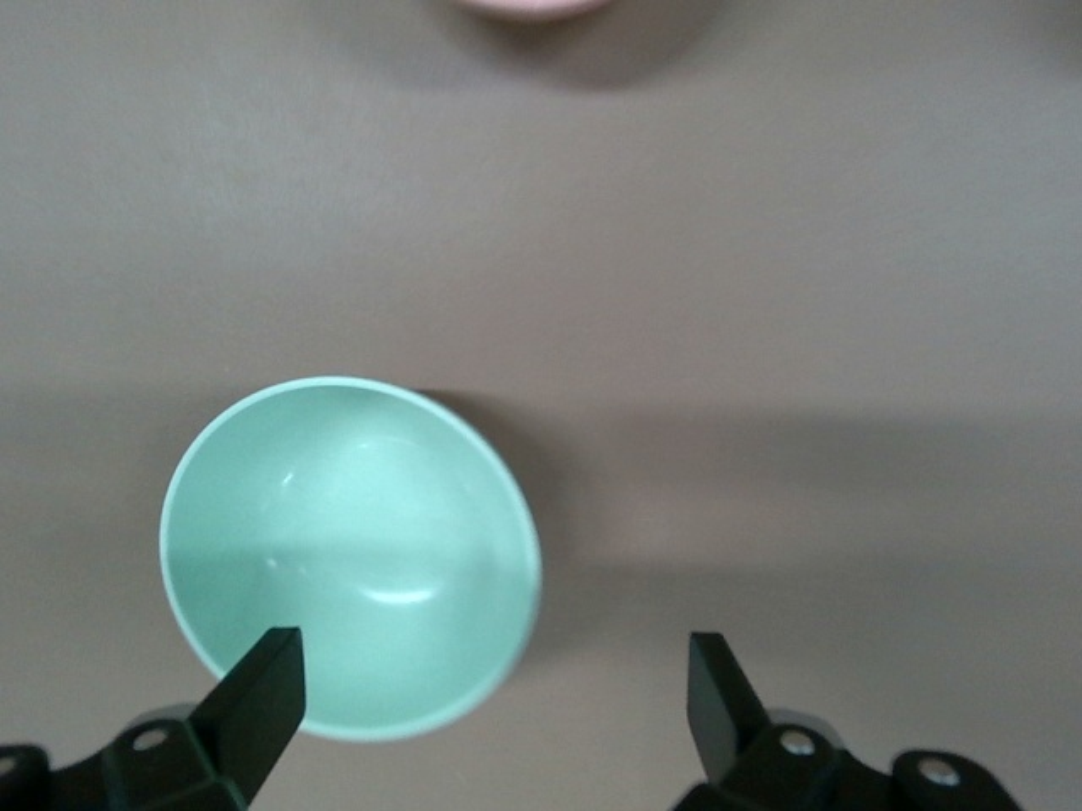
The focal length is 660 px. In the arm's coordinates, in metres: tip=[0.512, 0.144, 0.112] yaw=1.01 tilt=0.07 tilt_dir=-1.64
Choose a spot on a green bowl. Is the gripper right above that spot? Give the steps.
Green bowl: pixel (335, 507)
Spot straight below the gripper: (534, 509)
Error right in the image ≈ -0.085 m
Error up in the image ≈ 0.001 m
Image right, in the arm's axes = (cos(yaw), sin(yaw)) = (cos(1.01), sin(1.01)) = (0.532, 0.847)
Image up, in the arm's axes = (-sin(yaw), cos(yaw)) = (-0.847, 0.532)
Move = error right × image right + error up × image up = -0.085 × (0.532, 0.847) + 0.001 × (-0.847, 0.532) = (-0.046, -0.071) m
Goal = tip + move = (0.512, 0.144) + (-0.046, -0.071) = (0.466, 0.073) m
Length of the move = √((-0.046)² + (-0.071)²) = 0.085 m
Lined up (within 0.02 m)? 0.085 ≥ 0.02, so no
